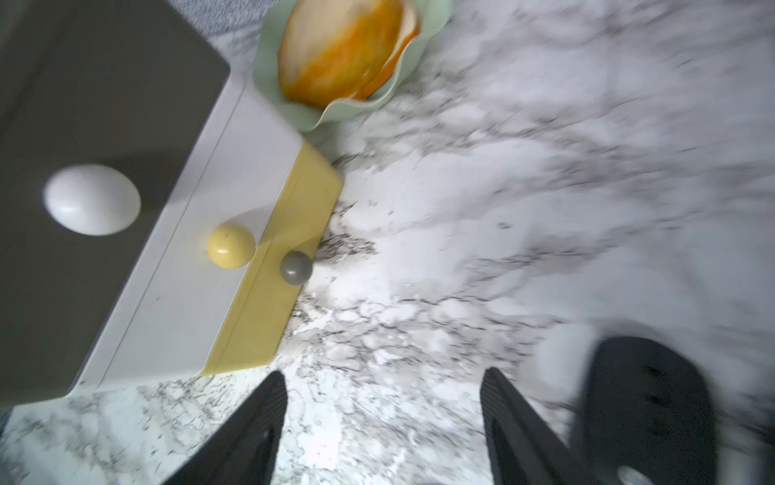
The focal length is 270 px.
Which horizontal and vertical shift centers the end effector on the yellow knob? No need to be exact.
9 centimetres left, 1 centimetre up
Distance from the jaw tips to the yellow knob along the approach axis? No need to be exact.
8 centimetres
